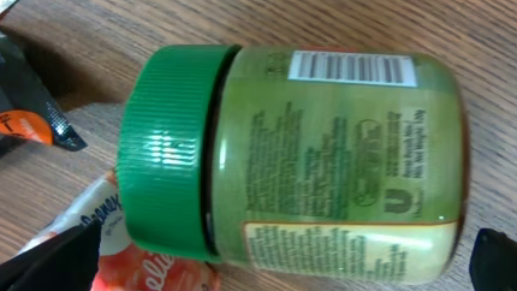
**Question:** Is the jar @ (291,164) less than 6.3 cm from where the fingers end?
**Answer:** Yes

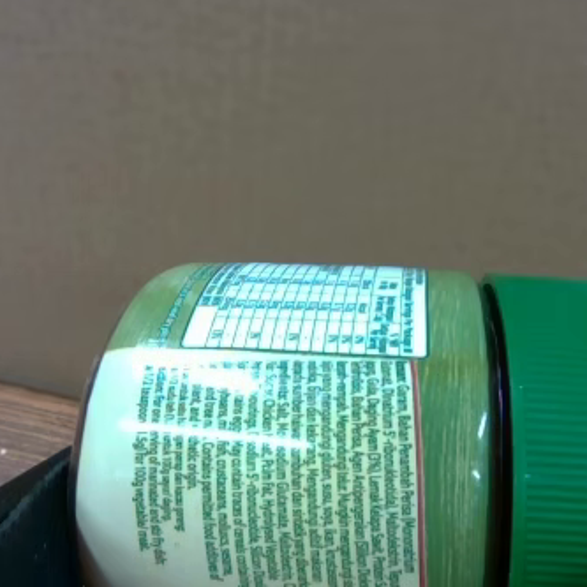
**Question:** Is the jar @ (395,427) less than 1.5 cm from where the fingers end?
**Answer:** No

